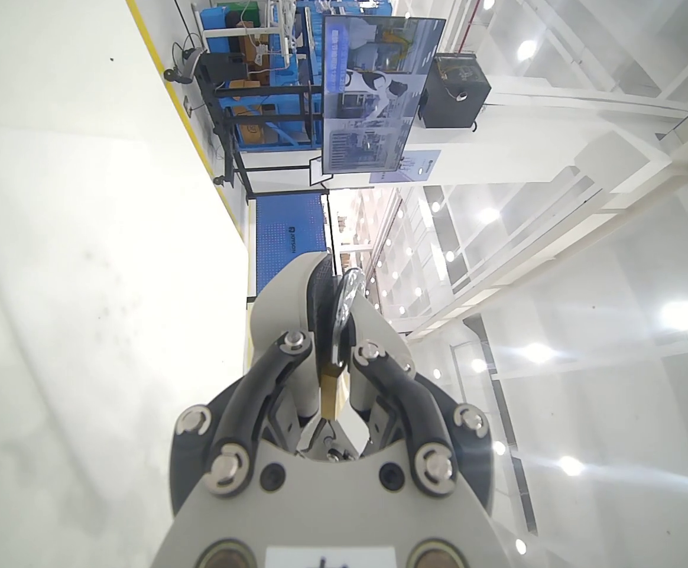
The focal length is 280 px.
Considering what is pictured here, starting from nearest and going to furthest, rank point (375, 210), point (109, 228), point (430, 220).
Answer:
point (109, 228)
point (430, 220)
point (375, 210)

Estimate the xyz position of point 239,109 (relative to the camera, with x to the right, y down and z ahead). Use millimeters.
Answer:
(-971, -1619, 2531)

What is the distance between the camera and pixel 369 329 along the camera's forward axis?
0.338ft

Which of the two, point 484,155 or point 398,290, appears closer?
point 484,155

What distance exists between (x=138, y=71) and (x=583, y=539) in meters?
5.518

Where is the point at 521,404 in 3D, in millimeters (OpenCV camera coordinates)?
(2686, 1830, 4231)

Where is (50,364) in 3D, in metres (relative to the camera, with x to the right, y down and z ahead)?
(-0.206, 0.057, 0.183)

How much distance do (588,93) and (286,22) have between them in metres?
3.300

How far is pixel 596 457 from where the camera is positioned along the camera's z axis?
3.184 m

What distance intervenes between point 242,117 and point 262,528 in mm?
2969

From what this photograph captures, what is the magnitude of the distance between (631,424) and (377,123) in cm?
410.5

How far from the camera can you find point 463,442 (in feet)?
0.226

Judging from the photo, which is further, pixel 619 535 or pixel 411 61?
pixel 619 535

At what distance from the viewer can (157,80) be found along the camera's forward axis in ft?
1.076

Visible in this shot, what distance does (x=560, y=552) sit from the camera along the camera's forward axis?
3.450 meters

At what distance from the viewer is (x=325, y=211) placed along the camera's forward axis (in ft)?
12.654

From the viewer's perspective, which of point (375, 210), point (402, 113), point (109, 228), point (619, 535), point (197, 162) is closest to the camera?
point (109, 228)

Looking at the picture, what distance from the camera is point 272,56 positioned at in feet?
8.391

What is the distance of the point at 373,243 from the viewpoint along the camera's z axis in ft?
22.203

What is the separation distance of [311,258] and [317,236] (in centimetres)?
363.4

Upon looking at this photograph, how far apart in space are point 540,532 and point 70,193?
5.926 m

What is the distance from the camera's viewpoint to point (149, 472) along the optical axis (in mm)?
291

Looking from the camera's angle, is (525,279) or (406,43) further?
(525,279)
